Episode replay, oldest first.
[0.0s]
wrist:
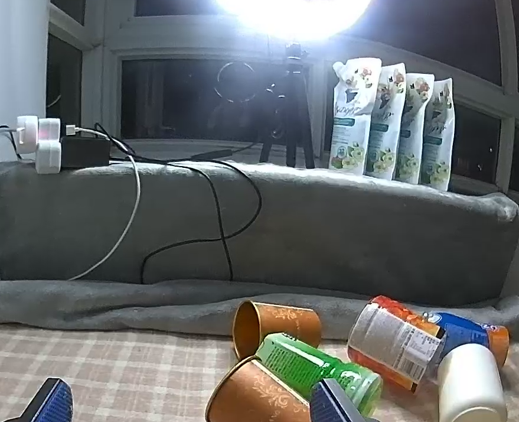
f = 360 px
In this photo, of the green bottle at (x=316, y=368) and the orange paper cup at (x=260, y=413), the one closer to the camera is the orange paper cup.
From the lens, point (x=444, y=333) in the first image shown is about 32.0 cm away.
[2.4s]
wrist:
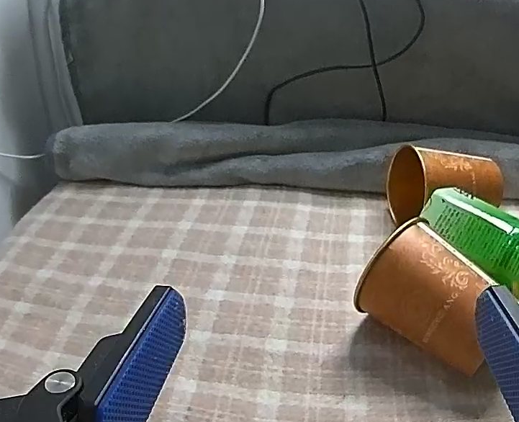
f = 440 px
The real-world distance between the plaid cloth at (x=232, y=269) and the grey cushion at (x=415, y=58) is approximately 24.6 cm.
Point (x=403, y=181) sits 35.8 cm from the camera.
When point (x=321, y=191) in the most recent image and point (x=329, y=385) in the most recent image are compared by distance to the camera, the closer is point (x=329, y=385) in the most recent image.
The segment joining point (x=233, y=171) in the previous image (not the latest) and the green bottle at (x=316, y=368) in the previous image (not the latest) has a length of 24.7 cm.
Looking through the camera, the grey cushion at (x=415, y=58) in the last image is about 36.8 cm away.
